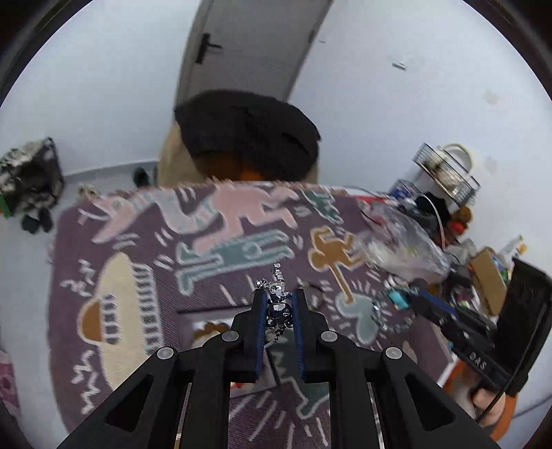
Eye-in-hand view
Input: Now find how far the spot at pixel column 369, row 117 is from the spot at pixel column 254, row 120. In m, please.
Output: About 0.725 m
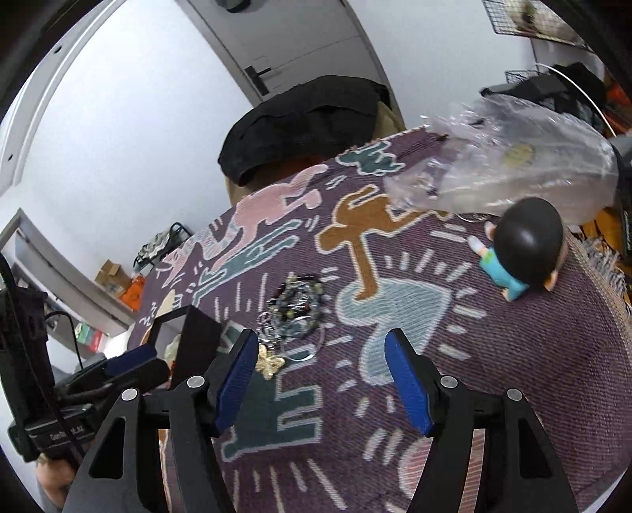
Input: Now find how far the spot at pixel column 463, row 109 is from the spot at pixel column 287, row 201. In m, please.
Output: About 0.338 m
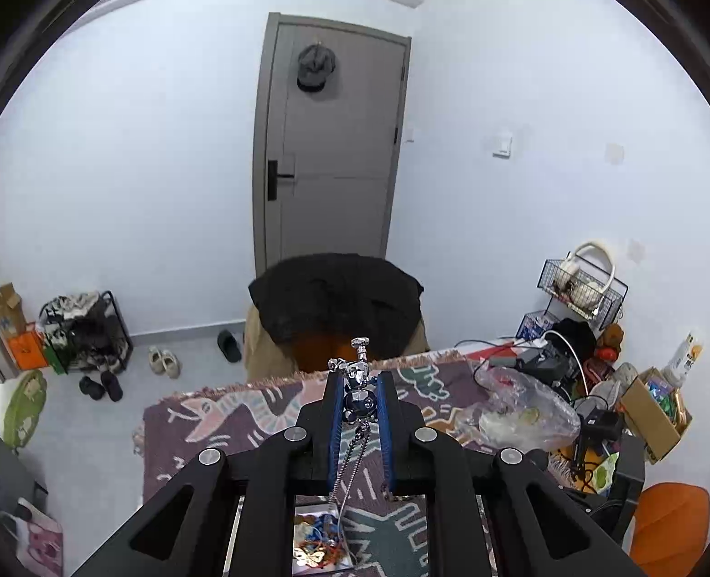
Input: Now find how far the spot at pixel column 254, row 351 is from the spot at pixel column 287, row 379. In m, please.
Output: About 0.170 m
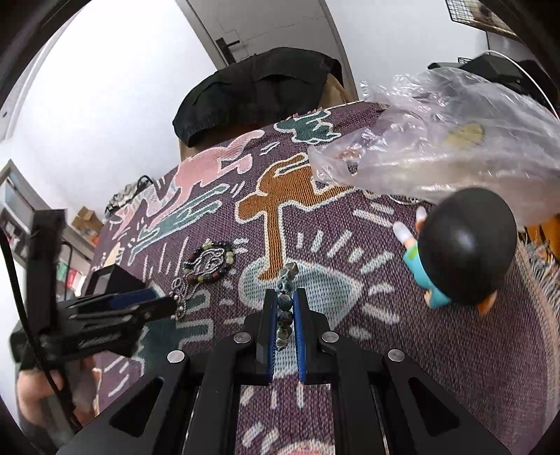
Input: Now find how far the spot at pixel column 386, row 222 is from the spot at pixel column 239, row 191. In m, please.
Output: About 0.200 m
